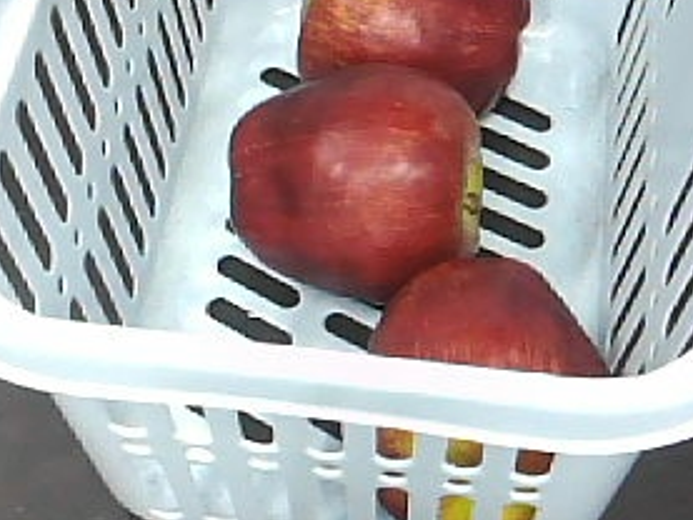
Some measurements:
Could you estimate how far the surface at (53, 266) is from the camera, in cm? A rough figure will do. Around 33 cm
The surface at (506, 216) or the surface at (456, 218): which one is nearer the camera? The surface at (456, 218)
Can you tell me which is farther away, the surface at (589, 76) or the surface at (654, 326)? The surface at (589, 76)
